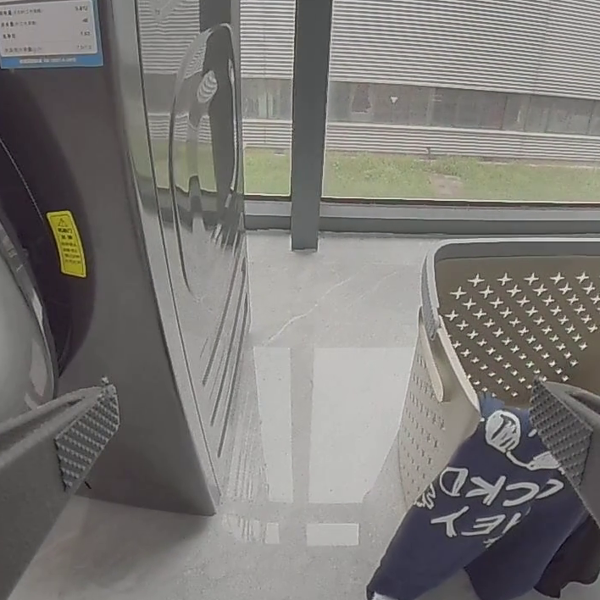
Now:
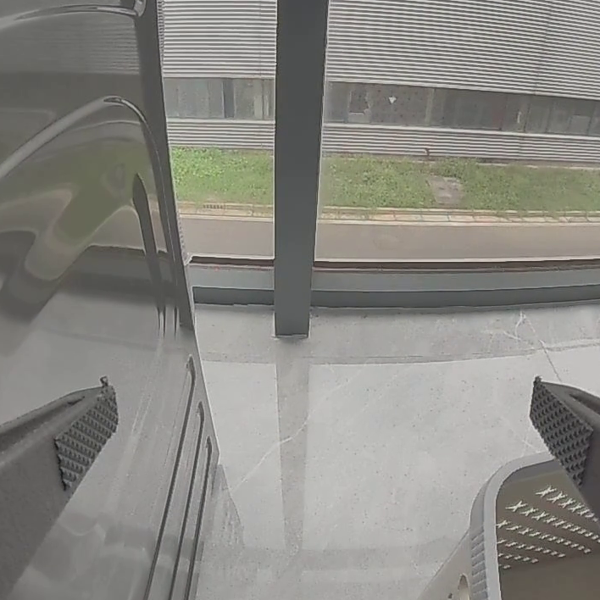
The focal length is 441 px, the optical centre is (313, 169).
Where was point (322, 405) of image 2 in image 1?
[329, 294]
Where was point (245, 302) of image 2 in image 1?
[267, 227]
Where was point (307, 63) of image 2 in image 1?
[319, 31]
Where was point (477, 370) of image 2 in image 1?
hidden
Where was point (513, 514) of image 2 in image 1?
[459, 306]
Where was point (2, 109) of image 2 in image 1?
[206, 11]
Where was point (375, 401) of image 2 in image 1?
[370, 292]
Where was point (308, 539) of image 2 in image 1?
[319, 379]
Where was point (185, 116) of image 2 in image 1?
hidden
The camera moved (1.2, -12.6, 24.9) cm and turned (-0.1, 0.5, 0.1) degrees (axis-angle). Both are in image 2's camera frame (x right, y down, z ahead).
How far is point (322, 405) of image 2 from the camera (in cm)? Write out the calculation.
Match in image 1: (329, 294)
Lens distortion: too large to triangulate
Estimated depth ≈ 68.2 cm
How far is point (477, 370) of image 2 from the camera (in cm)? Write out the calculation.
Match in image 1: hidden, so can't triangulate
Estimated depth ≈ 74.8 cm
